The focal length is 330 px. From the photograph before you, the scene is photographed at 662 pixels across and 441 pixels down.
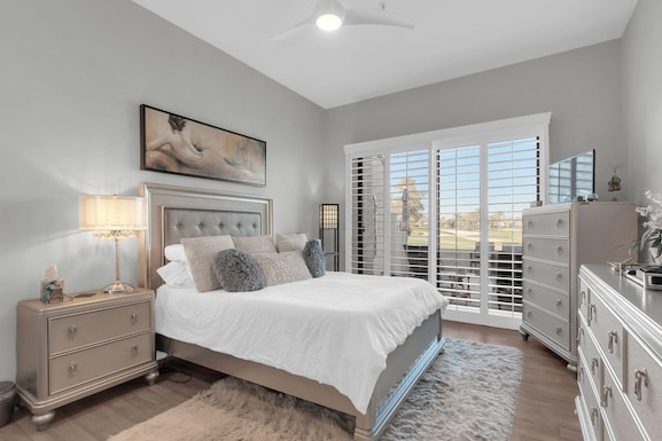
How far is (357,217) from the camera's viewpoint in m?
4.75

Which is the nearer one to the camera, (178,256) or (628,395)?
(628,395)

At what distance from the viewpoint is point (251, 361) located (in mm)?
2105

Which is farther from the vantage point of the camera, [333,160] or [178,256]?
[333,160]

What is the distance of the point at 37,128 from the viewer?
7.37 feet

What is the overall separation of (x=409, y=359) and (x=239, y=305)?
3.91 feet

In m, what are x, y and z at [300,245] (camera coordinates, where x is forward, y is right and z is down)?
(3.48, -0.32, 0.27)

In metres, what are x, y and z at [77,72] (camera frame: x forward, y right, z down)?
(2.44, -1.83, -1.07)

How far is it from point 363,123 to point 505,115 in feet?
6.07

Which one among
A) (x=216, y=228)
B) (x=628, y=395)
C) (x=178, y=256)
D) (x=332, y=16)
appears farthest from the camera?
(x=216, y=228)

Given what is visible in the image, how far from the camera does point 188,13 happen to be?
2914 millimetres

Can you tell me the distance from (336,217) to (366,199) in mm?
486

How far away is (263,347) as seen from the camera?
6.68 ft

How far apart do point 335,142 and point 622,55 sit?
3321mm

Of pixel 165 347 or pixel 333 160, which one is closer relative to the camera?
pixel 165 347

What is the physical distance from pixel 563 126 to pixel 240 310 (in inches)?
144

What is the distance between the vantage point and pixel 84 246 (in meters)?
2.47

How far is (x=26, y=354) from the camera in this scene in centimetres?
201

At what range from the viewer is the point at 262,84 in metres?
4.04

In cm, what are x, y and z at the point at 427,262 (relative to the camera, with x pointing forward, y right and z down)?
(417, 121, 54)

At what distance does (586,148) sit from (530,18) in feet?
4.59

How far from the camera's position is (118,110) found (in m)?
2.68

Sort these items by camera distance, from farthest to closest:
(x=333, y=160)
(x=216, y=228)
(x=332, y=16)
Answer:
(x=333, y=160)
(x=216, y=228)
(x=332, y=16)
